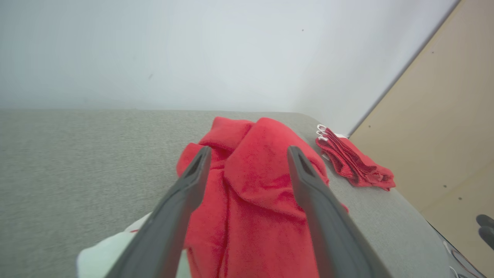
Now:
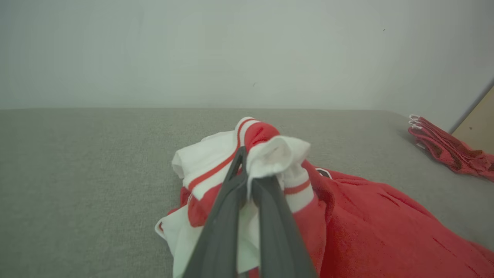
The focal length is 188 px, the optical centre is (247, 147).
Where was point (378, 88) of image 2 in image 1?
[285, 98]
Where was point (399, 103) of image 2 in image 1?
[304, 112]
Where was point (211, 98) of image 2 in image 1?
[79, 101]
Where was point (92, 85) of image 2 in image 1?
out of view
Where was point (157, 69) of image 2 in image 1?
out of view
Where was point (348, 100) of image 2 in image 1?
[258, 109]
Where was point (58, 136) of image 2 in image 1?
out of view
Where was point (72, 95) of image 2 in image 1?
out of view
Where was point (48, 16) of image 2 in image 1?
out of view
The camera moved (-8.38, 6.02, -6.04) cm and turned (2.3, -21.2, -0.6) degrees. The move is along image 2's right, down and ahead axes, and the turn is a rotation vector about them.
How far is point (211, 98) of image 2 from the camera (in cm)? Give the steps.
Same point in image 1: (79, 101)
Lens distortion: too large to triangulate
Depth ≈ 53.7 cm
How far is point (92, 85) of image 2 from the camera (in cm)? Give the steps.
Same point in image 1: out of view, so can't triangulate
Depth ≈ 43.6 cm
